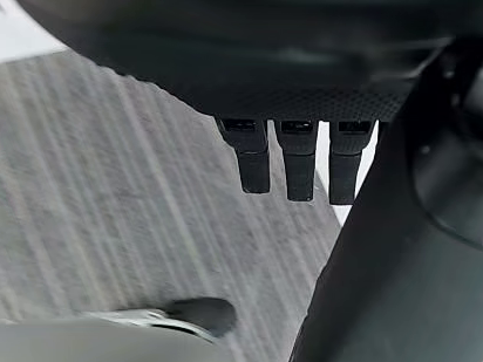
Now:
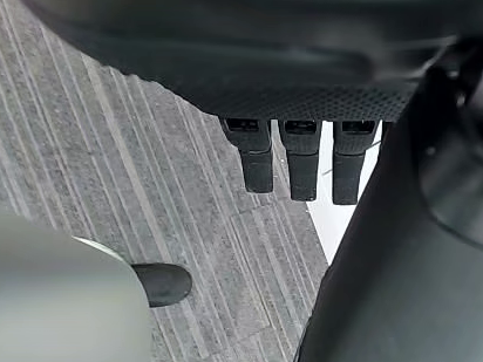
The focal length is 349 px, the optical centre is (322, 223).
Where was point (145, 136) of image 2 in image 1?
[186, 175]
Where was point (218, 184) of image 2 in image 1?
[255, 216]
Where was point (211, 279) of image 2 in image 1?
[254, 311]
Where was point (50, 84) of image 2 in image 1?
[99, 136]
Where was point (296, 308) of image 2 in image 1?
hidden
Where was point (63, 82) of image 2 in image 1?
[111, 133]
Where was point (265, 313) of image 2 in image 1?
hidden
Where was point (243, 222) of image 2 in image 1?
[281, 251]
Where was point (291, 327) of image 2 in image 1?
hidden
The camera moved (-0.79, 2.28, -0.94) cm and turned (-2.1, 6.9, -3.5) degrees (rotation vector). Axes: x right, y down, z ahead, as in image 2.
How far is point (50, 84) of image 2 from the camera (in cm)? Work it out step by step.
In image 1: (99, 136)
Lens distortion: small
With the camera's turn undone = (99, 136) rotated by (2.1, -6.9, 3.5) degrees = (39, 97)
Parallax in y = 97 - 84 = 13 px
Pixels from centre = 97 - 223 = -126 px
Depth = (focal length × move down - pixels from centre × move ahead) / parallax = (349 × 2.28 - (-126) × (-0.94)) / 13 = (795.72 - 118.44) / 13 = 677.28 / 13 = 52.1 cm
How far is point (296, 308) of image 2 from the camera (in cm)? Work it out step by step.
In image 1: hidden, so can't triangulate
Depth by eye ≈ 64.9 cm
